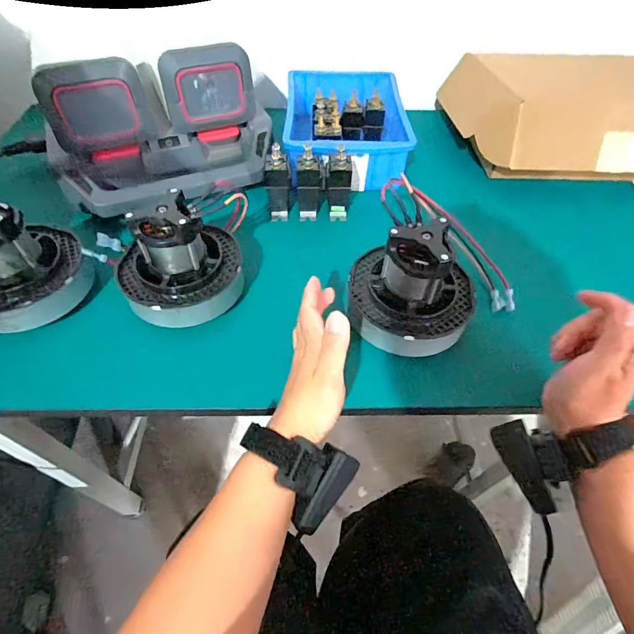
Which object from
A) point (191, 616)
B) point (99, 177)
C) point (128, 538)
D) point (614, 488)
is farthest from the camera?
point (128, 538)

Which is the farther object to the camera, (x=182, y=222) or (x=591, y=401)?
(x=182, y=222)

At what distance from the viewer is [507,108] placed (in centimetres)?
52.7

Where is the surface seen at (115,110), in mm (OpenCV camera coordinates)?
(-233, -239, 450)

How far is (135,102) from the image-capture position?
0.454 metres

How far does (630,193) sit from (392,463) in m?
0.882

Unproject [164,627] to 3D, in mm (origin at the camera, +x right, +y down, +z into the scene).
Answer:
(-87, 178, 223)

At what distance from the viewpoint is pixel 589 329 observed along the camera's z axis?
0.318 m

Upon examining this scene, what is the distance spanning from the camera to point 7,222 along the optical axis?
36.2 centimetres

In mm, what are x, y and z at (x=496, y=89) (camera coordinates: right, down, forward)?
(256, -323, 553)

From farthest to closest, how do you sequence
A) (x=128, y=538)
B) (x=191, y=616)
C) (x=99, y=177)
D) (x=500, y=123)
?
(x=128, y=538) > (x=500, y=123) > (x=99, y=177) > (x=191, y=616)

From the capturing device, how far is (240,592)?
0.249m

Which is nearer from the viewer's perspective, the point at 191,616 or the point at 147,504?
the point at 191,616

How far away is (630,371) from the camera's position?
0.292m

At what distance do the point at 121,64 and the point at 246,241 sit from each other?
0.235 m

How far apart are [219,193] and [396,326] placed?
8.77 inches

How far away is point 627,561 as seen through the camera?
10.94 inches

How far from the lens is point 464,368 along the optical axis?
0.422 meters

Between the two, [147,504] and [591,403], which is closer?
[591,403]

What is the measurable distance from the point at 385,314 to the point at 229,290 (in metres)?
0.172

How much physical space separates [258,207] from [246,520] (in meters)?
0.385

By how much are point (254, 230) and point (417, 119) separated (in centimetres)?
37.1

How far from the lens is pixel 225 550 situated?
25.3cm
